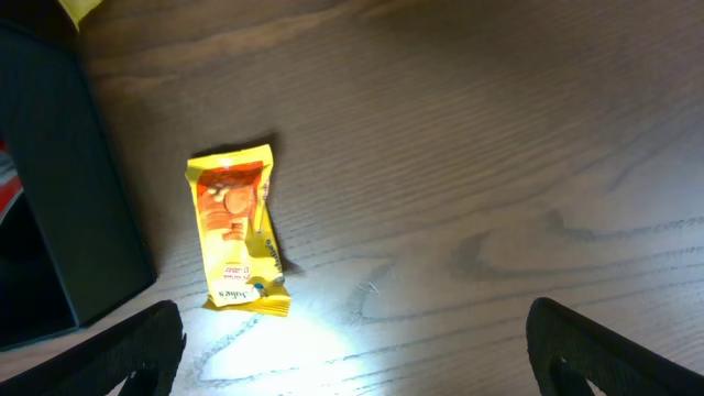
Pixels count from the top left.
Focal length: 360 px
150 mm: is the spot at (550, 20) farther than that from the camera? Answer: Yes.
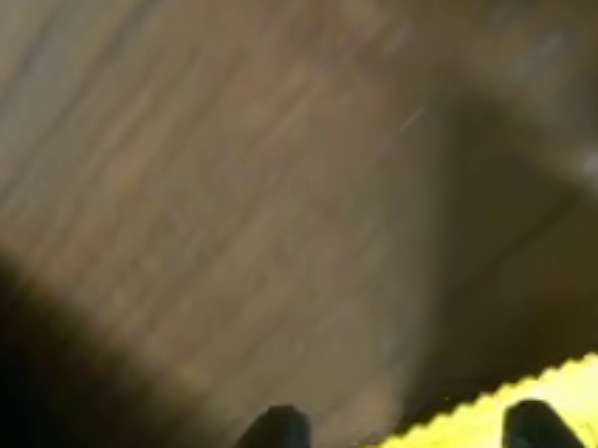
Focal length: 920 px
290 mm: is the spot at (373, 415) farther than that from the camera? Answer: No.
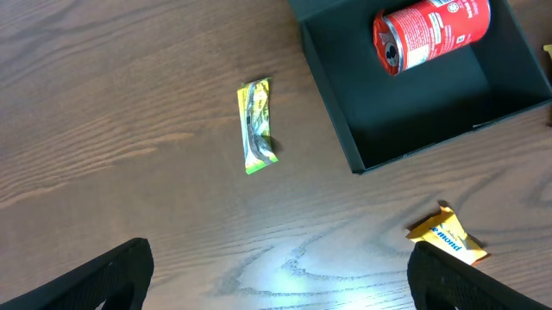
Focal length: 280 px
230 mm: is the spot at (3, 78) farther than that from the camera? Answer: Yes.
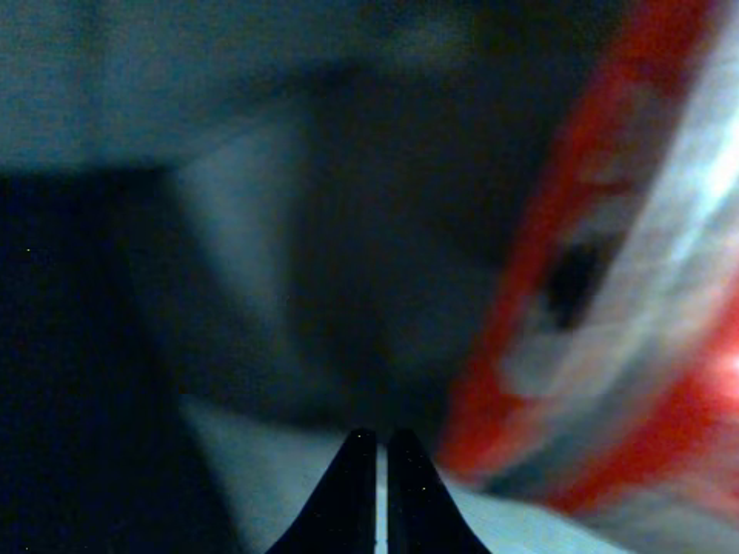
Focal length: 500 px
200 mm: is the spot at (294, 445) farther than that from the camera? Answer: No.
